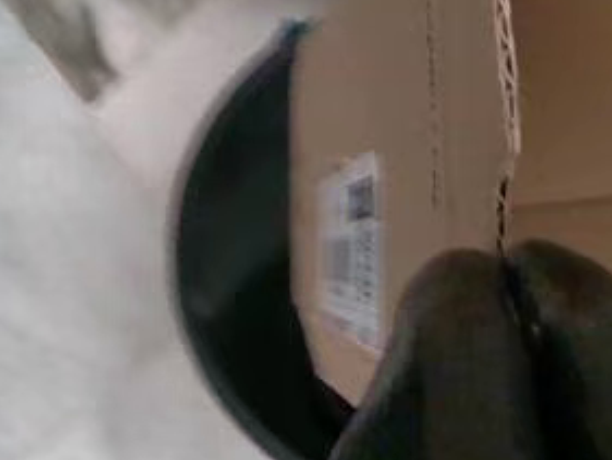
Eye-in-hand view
Prompt: Depth reading at the spot at (366, 245)? Answer in centimetres. A rough figure will do. Just the number.
Response: 21

Prompt: Which of the two, the spot at (40, 40) or the spot at (423, 288), is further from the camera?
Response: spot at (40, 40)

Prompt: How long would a straight line from the spot at (190, 452) to the spot at (423, 288) be? Answer in centimetres. A rough figure will do. Just the number.
Response: 66

